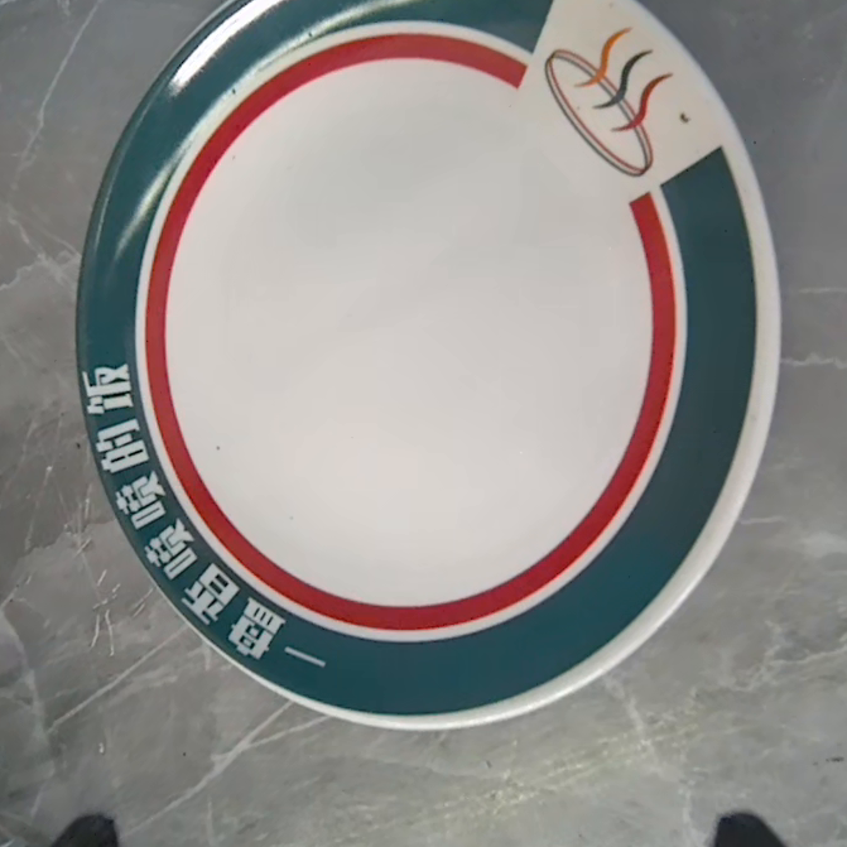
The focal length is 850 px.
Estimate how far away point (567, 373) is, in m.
0.20
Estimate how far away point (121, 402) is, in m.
0.23
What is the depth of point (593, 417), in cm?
20.2
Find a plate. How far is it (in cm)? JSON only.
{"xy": [428, 274], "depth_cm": 21.7}
